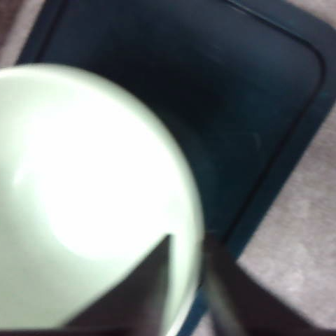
1. How far is the surface at (173, 77) located from the surface at (261, 268)? Answer in a sentence.
The straight-line distance between the surface at (173, 77) and the surface at (261, 268) is 11.2 cm.
2. Depth estimate for the tray at (256, 105), please. Answer in a sentence.
Relative to the camera, the tray at (256, 105) sits at a depth of 16.0 cm.
3. Let me know the depth of the surface at (331, 33). Answer in a sentence.
From where the picture was taken, the surface at (331, 33) is about 14.6 cm away.
4. Are the camera and the bowl at (75, 190) more than 41 cm apart?
No.
5. In this photo, does the surface at (175, 131) lie less than 7 cm from the point the shot was taken from?
No.
6. What's the z-distance of the surface at (259, 306) from the camera? Answer in a sentence.
The distance between the lens and the surface at (259, 306) is 7.3 cm.
7. How far off is the surface at (116, 72) from whoever took this picture? Answer in a sentence.
The depth at the surface at (116, 72) is 17.2 cm.
